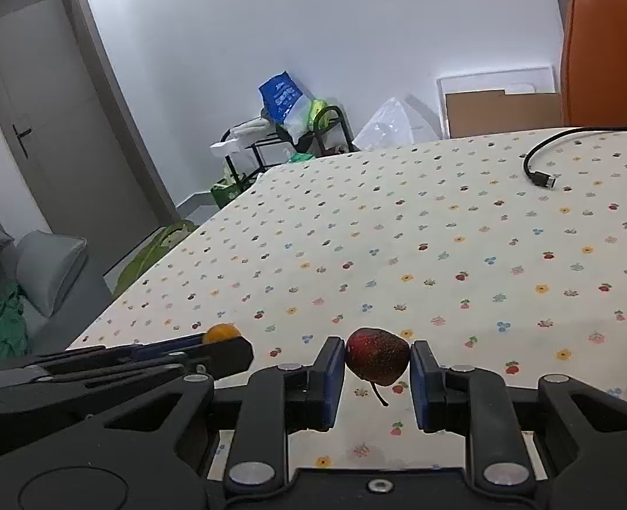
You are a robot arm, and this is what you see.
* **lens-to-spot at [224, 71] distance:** 2105 millimeters
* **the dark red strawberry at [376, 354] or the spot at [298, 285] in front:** the dark red strawberry at [376, 354]
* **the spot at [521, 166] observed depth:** 345 millimeters
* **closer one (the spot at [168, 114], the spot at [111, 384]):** the spot at [111, 384]
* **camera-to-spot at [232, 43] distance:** 1971 millimeters
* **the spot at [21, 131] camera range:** 2053 millimeters
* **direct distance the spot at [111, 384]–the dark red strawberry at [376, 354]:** 90 millimeters
